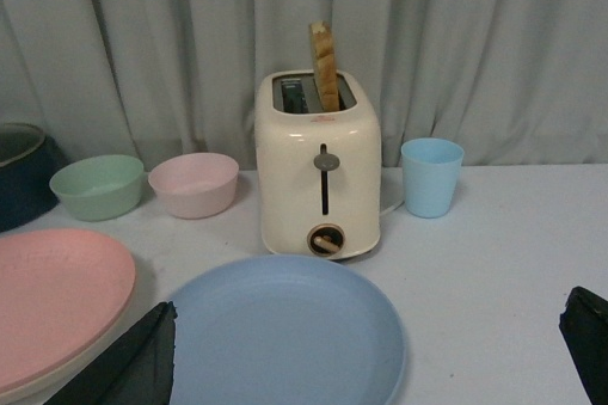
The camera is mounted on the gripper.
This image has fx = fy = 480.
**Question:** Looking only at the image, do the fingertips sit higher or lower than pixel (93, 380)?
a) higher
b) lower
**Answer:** a

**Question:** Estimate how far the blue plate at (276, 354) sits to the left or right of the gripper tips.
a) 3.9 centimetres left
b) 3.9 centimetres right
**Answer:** a

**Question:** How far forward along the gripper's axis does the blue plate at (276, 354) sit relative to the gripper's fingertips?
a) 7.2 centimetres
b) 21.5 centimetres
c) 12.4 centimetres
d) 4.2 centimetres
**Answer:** b

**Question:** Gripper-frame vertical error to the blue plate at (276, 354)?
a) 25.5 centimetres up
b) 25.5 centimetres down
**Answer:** b

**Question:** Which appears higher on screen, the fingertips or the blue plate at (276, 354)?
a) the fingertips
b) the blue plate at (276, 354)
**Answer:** a

